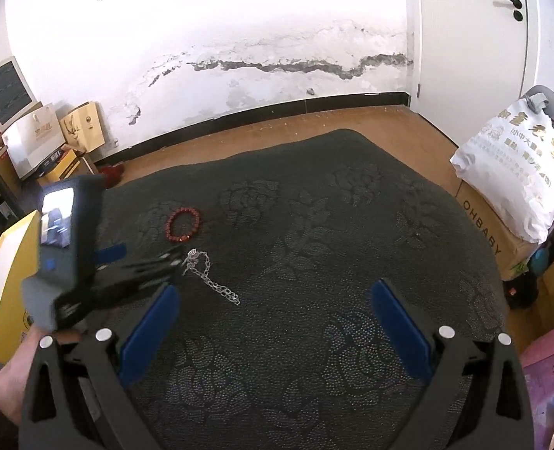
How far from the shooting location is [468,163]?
0.523 m

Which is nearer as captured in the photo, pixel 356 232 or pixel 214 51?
pixel 356 232

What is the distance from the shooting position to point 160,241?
32.4cm

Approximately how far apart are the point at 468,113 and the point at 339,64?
34.25 inches

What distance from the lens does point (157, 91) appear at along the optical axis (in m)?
1.228

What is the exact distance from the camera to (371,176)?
34.5 cm

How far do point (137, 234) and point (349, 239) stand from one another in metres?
0.325

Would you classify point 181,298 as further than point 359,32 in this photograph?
No

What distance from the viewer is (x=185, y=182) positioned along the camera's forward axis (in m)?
0.411

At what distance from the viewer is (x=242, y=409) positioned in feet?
0.559

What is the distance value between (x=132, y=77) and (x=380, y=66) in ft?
5.500

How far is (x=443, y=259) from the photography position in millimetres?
232

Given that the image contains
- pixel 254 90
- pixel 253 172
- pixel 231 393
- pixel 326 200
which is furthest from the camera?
pixel 254 90

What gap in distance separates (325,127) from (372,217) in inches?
48.04

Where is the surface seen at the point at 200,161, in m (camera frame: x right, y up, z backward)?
(-0.447, 0.372, -1.308)

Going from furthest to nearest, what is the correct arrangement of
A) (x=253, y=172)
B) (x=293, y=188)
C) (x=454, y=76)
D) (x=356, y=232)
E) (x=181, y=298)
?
(x=454, y=76), (x=253, y=172), (x=293, y=188), (x=356, y=232), (x=181, y=298)

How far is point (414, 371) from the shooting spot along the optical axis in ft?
0.209

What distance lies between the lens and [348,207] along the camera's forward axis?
1.020 feet

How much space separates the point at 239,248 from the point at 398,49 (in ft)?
5.722

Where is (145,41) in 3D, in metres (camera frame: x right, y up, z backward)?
(-0.812, 1.117, -0.953)

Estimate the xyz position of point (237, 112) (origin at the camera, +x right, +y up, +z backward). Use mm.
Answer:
(-264, 746, -1441)

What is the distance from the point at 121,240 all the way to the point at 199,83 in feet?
4.311
